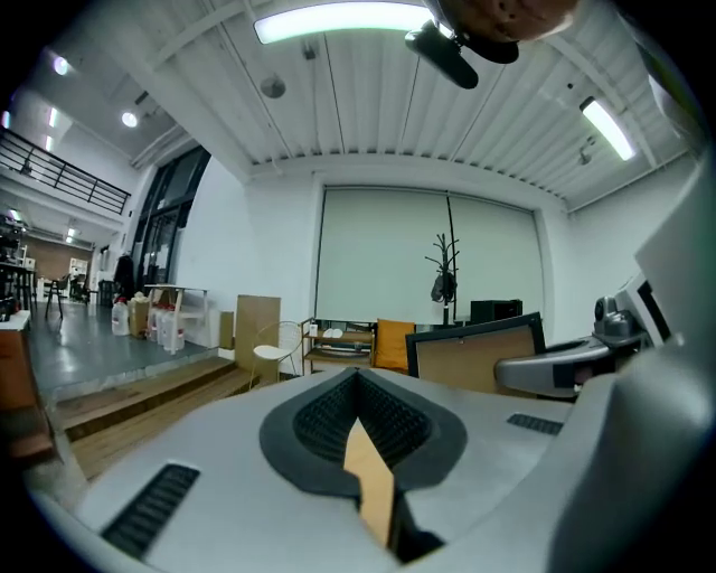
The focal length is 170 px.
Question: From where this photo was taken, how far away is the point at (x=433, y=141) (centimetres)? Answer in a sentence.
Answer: In camera coordinates, the point at (x=433, y=141) has a depth of 160 centimetres.

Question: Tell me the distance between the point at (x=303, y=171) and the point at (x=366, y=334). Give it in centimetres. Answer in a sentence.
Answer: From the point at (x=303, y=171) to the point at (x=366, y=334) it is 222 centimetres.

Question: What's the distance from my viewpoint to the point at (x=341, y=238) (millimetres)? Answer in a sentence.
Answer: Seen from the camera, the point at (x=341, y=238) lies at a depth of 2117 millimetres.

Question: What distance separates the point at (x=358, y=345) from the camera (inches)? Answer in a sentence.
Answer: In this image, the depth of the point at (x=358, y=345) is roughly 77 inches.

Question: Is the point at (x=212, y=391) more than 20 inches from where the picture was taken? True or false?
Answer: true

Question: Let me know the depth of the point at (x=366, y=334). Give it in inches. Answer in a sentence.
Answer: The camera sees the point at (x=366, y=334) at a depth of 65 inches.

